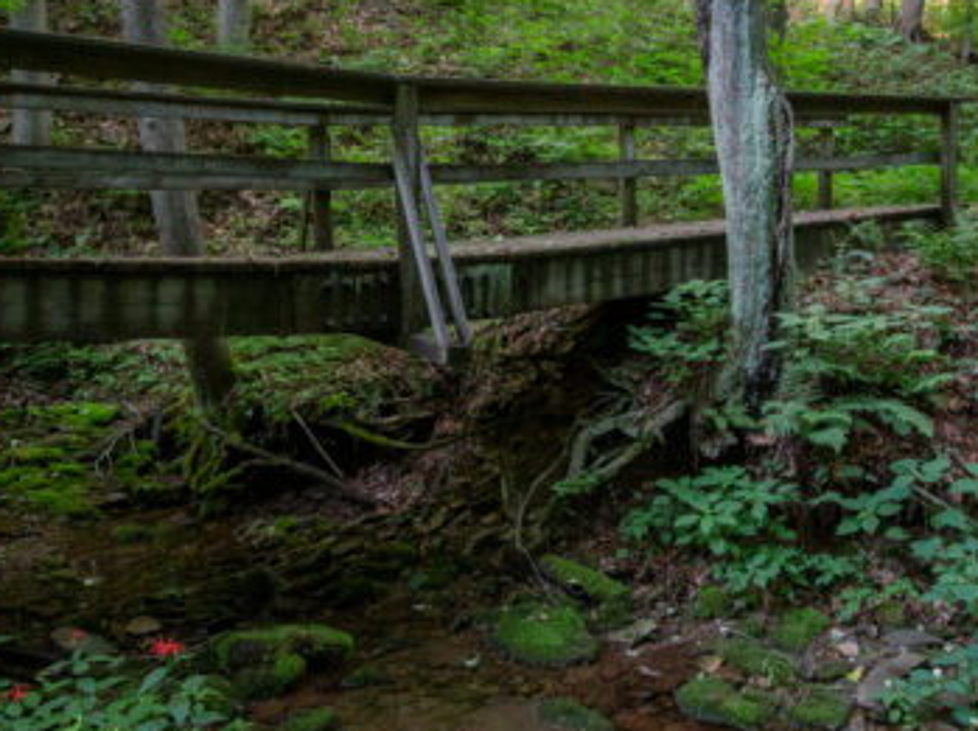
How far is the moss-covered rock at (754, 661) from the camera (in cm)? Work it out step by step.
Edge pixels: (722, 643), (796, 677)
True size ≈ 39.3 cm
Size in pixels = √((796 − 722)² + (677 − 643)²) = 81 px
Focal length ≈ 830 px
Depth = focal length × true size ÷ size in pixels = 830 × 39.3 ÷ 81 = 402.7 cm
